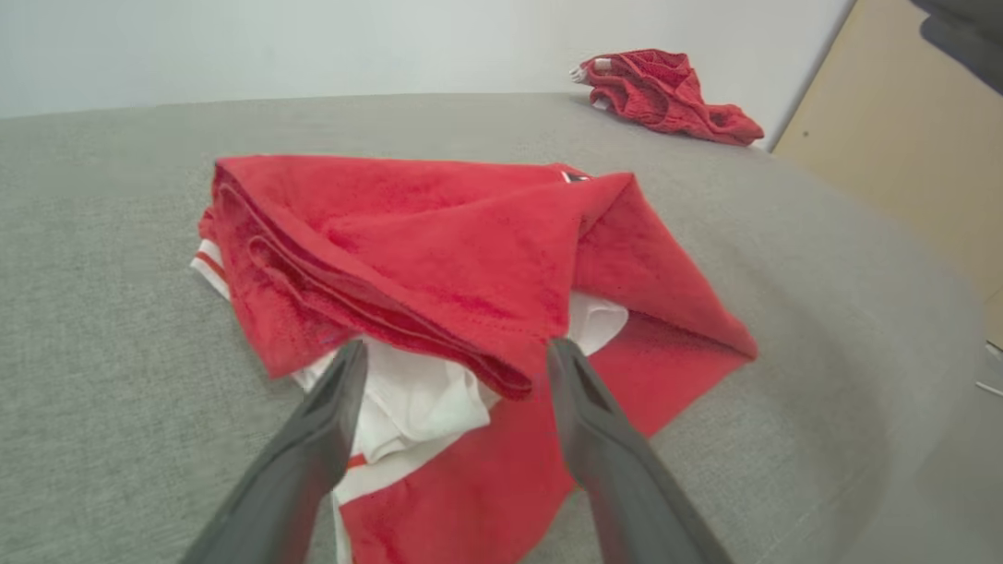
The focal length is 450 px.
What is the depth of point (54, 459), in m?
0.130
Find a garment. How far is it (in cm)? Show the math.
Pixel: (646, 82)
Edges: (662, 131), (676, 54)
Apparent span = √((676 − 662)² + (131 − 54)²) = 78 px
Real span ≈ 7.9 cm
Distance = focal length × real span / apparent span = 450 × 7.9 / 78 = 45.6 cm
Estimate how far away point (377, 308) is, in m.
0.141
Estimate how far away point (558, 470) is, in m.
0.158
